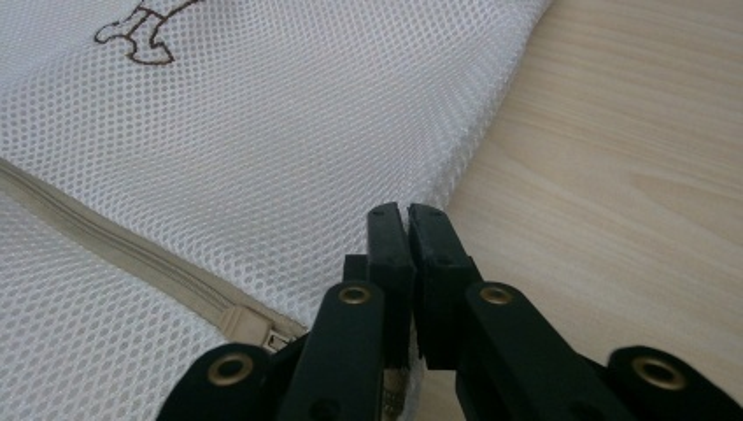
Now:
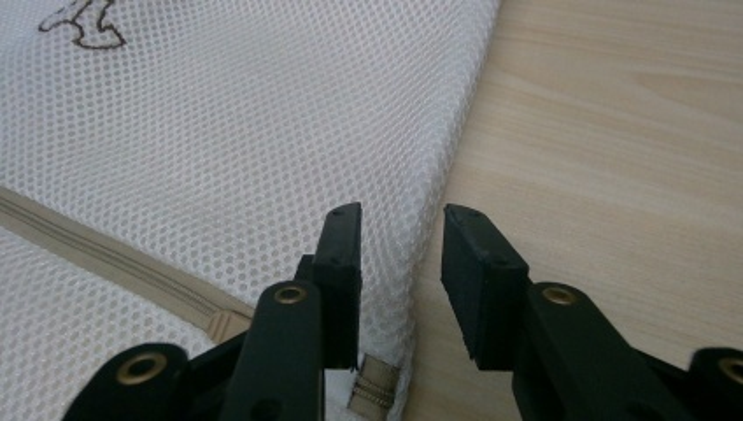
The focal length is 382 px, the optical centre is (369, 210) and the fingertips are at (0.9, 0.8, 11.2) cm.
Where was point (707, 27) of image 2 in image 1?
[704, 133]
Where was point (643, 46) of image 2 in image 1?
[643, 145]
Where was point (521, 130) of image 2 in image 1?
[519, 222]
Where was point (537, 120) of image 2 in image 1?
[535, 212]
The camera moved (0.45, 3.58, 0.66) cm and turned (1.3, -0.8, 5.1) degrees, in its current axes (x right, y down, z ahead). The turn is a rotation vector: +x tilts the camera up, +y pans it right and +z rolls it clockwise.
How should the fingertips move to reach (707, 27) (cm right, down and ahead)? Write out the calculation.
Match in image 1: (704, 133)
Lens distortion: small
With the camera's turn undone = (704, 133) rotated by (-1.3, 0.8, -5.1) degrees = (704, 111)
Parallax in y = 111 - 27 = 84 px
Pixels from centre = 111 - 210 = -99 px
Depth = (focal length × move down - pixels from centre × move ahead) / parallax = (382 × 3.58 - (-99) × 0.66) / 84 = (1367.56 - (-65.34)) / 84 = 1432.9 / 84 = 17.1 cm
Right of the camera = (x - centre x) × depth / focal length = (707 - 369) × 17.1 / 382 = 15.1 cm
Down from the camera = (y - centre y) × depth / focal length = (27 - 210) × 17.1 / 382 = -8.2 cm
From the fingertips = (right, down, depth) - fingertips = (15.1, -8.2, 17.1) - (0.9, 0.8, 11.2) = (14.2, -9.0, 5.9) cm
Between the fingers? no
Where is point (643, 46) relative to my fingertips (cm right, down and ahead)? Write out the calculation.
Match in image 1: (643, 145)
Lens distortion: small
With the camera's turn undone = (643, 145) rotated by (-1.3, 0.8, -5.1) degrees = (643, 129)
Parallax in y = 129 - 46 = 83 px
Pixels from centre = 129 - 210 = -81 px
Depth = (focal length × move down - pixels from centre × move ahead) / parallax = (382 × 3.58 - (-81) × 0.66) / 83 = (1367.56 - (-53.46)) / 83 = 1421.02 / 83 = 17.1 cm
Right of the camera ≈ 12.4 cm
Down from the camera ≈ -7.5 cm
From the fingertips = (right, down, depth) - fingertips = (12.4, -7.5, 17.1) - (0.9, 0.8, 11.2) = (11.5, -8.3, 5.9) cm
Between the fingers? no
